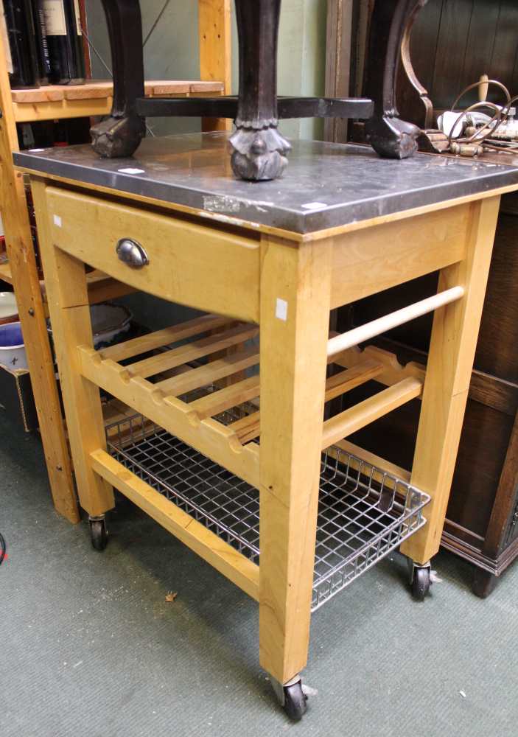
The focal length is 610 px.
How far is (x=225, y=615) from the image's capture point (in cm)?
118

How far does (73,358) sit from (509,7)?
1.15 m

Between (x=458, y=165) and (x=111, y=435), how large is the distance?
96 cm

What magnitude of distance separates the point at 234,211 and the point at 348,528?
0.92 meters

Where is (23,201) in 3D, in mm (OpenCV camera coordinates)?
(-437, -310, 1123)

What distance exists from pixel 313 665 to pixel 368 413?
1.57ft

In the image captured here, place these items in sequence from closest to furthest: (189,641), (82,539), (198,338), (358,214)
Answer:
1. (358,214)
2. (189,641)
3. (82,539)
4. (198,338)

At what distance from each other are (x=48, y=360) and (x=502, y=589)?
3.45ft

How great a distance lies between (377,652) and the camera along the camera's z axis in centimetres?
111

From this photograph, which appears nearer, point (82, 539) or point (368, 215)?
point (368, 215)

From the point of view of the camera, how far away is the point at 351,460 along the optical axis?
48.9 inches

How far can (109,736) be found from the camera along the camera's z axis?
0.96 meters

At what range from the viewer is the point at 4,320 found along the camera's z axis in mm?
1603

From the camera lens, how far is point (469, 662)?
109 cm

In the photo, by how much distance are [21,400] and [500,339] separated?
103 cm

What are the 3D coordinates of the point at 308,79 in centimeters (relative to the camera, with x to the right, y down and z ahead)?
(11, -64, 134)

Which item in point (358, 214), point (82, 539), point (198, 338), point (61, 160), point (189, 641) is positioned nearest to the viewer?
point (358, 214)

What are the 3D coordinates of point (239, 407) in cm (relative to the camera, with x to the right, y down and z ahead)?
(-5, 10, 150)

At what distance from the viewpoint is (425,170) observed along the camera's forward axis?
33.7 inches

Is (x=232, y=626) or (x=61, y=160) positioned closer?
(x=61, y=160)

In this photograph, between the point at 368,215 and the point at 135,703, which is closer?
the point at 368,215

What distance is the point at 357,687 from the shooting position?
105 cm

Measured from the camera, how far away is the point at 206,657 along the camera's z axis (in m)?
1.10
